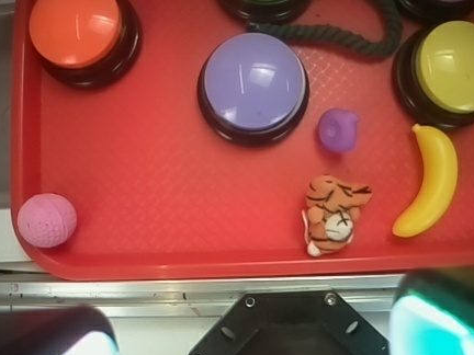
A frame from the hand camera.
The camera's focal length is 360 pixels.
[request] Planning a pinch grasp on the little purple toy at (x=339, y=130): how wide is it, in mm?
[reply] I'd estimate 30 mm.
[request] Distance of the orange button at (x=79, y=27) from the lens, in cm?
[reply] The orange button at (x=79, y=27) sits about 26.2 cm away.
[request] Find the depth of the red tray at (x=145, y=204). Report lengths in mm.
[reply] 290 mm.
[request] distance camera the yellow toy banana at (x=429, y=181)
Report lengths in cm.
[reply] The depth is 27.5 cm.
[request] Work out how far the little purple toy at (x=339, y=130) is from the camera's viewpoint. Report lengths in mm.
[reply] The camera is 264 mm from the little purple toy at (x=339, y=130).
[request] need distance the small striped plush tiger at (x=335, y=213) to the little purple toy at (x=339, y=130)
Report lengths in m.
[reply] The distance is about 0.060 m.
